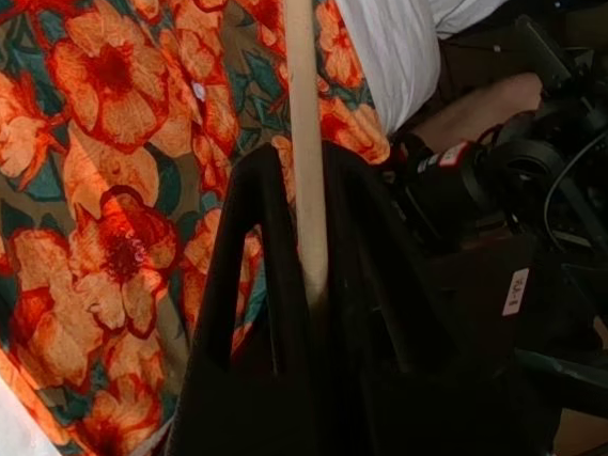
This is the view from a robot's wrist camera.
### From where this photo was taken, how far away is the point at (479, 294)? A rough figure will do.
Maybe 44 centimetres.

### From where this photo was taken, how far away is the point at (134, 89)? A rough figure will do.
Maybe 47 centimetres.

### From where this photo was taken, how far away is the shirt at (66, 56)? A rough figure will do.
Maybe 42 centimetres.

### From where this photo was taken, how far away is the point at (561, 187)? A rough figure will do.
Maybe 68 centimetres.

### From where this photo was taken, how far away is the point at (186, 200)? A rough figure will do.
Maybe 51 centimetres.

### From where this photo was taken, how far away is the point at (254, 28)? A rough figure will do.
Maybe 58 centimetres.

